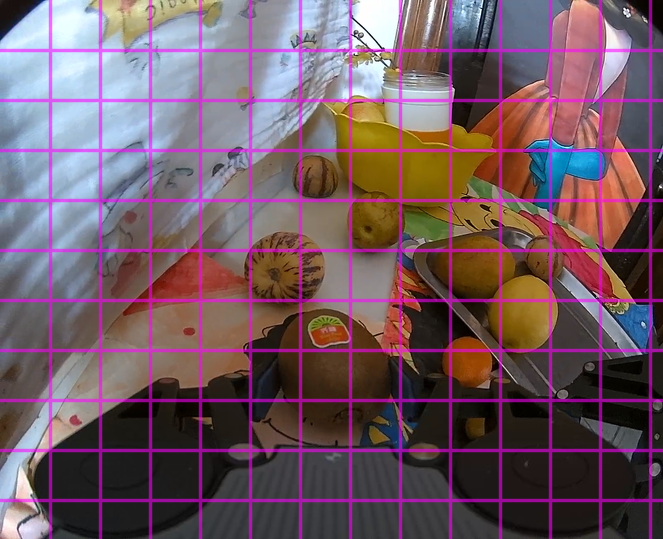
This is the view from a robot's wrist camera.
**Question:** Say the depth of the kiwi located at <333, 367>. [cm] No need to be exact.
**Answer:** 12

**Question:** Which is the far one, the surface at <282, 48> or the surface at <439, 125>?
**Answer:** surface at <439, 125>

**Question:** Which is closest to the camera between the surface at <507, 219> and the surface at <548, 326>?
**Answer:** surface at <548, 326>

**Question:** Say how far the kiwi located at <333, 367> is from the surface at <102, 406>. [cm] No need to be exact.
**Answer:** 13

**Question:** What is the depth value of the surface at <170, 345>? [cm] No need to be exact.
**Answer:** 17

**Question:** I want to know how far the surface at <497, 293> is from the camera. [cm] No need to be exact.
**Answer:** 20

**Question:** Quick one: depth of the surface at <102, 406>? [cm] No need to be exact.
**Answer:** 12

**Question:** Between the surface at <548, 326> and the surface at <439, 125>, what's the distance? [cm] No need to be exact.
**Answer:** 24

